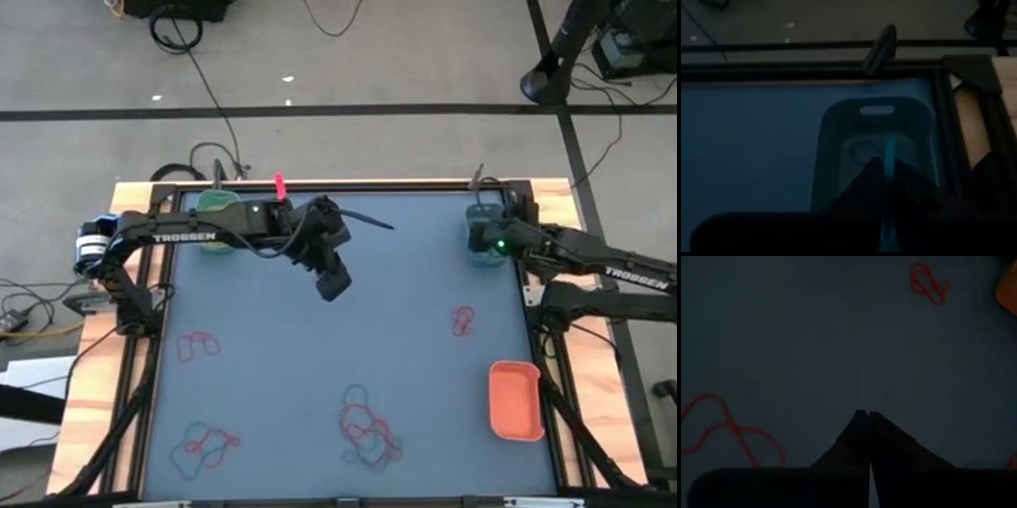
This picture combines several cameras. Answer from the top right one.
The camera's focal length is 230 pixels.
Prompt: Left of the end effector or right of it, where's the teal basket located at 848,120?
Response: left

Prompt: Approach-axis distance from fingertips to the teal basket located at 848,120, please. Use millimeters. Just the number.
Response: 132

